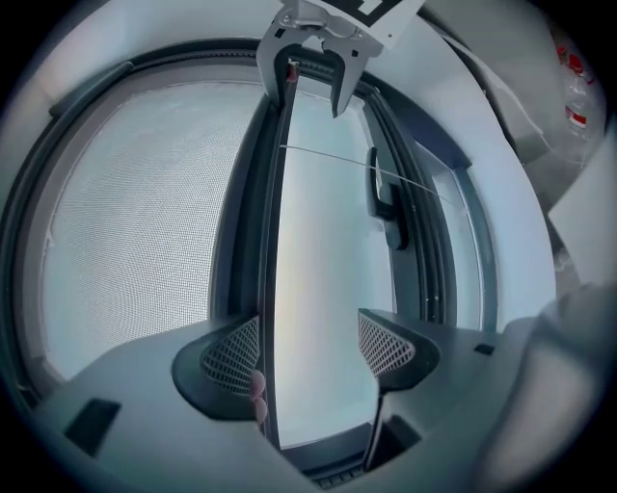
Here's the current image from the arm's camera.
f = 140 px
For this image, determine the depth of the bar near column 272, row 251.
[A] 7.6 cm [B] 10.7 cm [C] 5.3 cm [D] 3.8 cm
B
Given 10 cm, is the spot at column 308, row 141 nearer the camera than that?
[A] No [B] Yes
A
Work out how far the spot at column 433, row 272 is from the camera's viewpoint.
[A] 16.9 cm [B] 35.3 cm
A
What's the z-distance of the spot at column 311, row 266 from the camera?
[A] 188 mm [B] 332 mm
A
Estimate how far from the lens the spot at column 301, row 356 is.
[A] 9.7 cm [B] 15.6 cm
B
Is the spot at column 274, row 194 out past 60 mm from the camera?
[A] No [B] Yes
B
